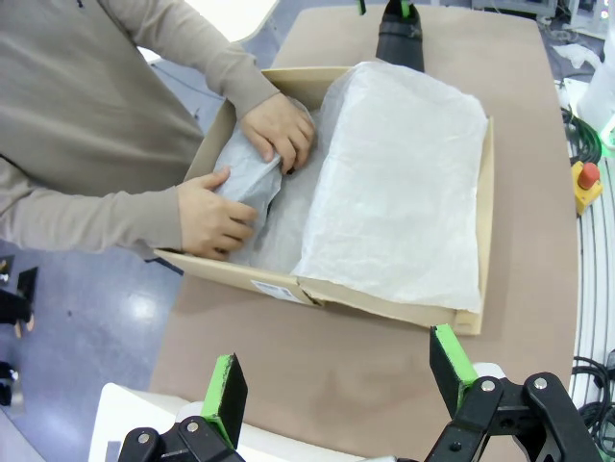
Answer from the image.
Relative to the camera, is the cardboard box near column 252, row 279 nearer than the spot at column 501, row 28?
Yes.

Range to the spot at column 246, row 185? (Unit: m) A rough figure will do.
0.47 metres.

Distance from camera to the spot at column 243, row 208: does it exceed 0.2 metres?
Yes.

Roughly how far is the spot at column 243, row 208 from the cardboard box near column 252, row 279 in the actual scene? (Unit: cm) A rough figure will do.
9 centimetres.

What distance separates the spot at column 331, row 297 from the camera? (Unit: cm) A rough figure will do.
36 centimetres.

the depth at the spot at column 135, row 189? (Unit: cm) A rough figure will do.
60 centimetres.

